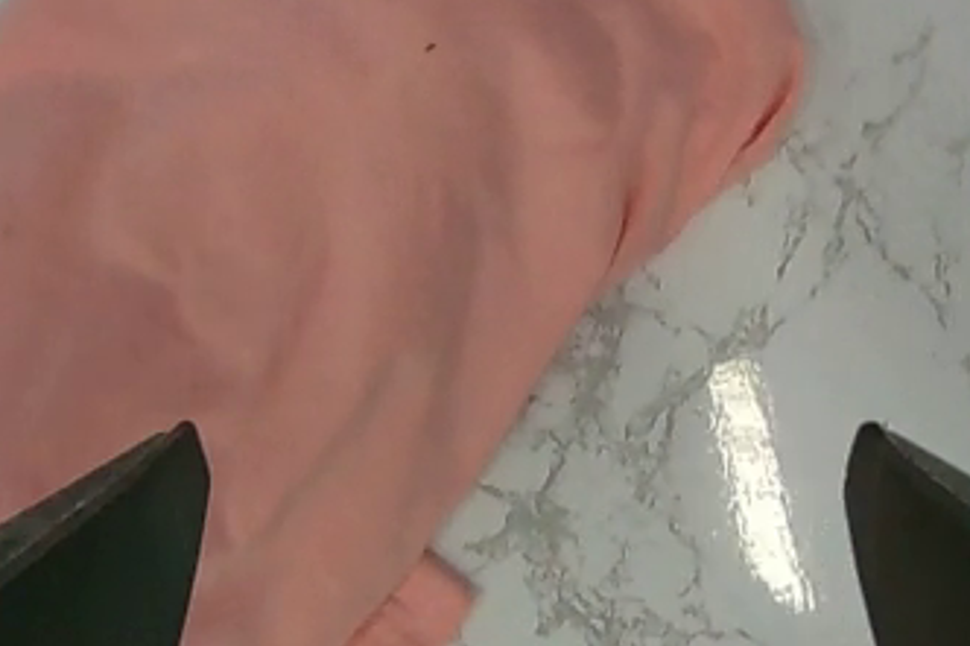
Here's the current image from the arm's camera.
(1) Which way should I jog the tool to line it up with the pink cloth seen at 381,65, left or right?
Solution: I'm going with left.
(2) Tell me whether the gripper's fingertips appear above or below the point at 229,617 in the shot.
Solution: In the shot, the gripper's fingertips are above the point at 229,617.
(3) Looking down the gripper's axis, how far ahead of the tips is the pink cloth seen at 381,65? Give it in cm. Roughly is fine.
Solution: Something like 18 cm.
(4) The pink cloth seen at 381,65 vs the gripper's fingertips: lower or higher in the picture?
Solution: The pink cloth seen at 381,65 is higher in the picture.
